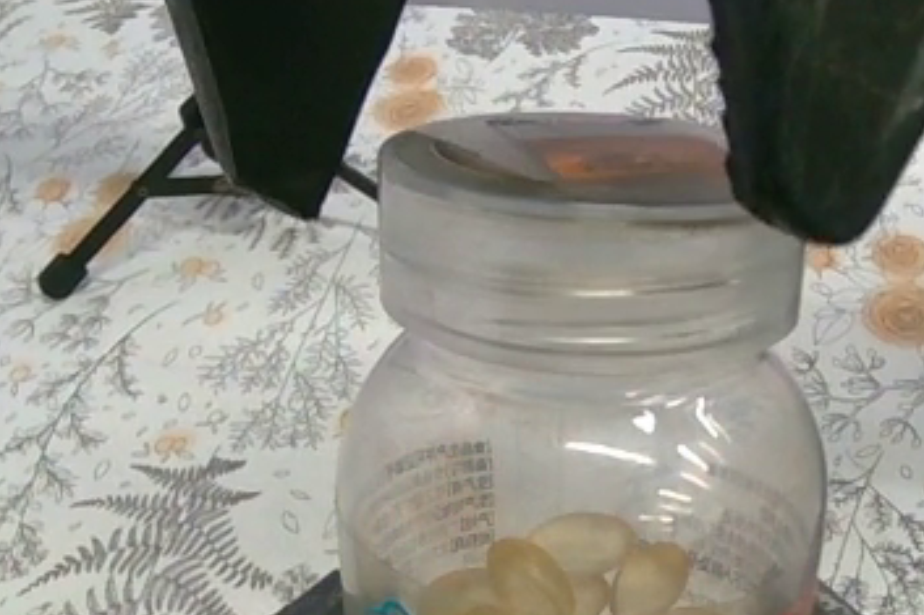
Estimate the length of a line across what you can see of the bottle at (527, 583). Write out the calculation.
Real size ≈ 4.5 cm
Opposite edges: (344, 583), (812, 583)
Apparent size = 812 - 344 = 468 px
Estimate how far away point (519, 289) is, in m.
0.088
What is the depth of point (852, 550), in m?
0.416
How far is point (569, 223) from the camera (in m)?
0.086
